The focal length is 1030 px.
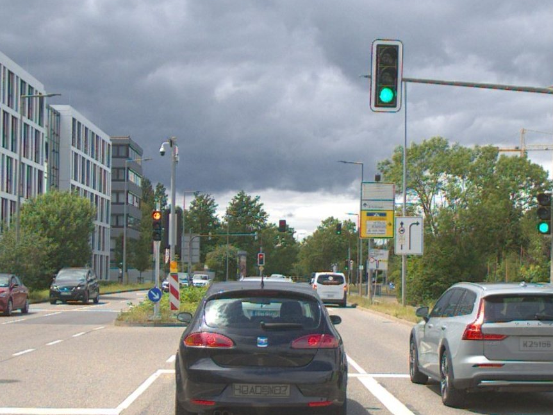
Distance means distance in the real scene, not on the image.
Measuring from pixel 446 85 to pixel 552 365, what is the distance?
11.1 meters

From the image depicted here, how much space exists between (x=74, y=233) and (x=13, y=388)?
46366mm

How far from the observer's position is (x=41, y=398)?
41.7ft

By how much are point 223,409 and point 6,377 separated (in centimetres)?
634

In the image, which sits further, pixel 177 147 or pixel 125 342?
pixel 177 147

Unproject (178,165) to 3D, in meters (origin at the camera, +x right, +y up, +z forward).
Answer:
(-3.68, 1.47, 38.86)

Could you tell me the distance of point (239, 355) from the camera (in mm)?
9682

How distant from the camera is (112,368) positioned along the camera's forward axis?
661 inches

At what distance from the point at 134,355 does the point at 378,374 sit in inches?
207

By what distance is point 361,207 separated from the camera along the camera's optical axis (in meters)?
67.1

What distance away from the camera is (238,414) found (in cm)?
951

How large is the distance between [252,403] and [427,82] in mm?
13472

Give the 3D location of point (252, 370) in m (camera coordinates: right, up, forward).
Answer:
(-0.22, -1.47, 9.73)

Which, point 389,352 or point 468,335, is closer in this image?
point 468,335

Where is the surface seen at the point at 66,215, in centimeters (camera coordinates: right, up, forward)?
(-1216, -47, 6006)

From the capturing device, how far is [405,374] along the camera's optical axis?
16.6 meters

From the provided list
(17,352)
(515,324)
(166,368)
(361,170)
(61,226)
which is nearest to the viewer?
(515,324)

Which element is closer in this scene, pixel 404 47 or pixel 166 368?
pixel 166 368

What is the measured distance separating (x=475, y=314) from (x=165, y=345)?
454 inches

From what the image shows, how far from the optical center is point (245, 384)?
9538 millimetres

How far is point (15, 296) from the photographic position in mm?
36890

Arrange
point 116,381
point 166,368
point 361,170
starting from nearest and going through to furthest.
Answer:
point 116,381
point 166,368
point 361,170

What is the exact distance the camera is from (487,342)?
11785 mm
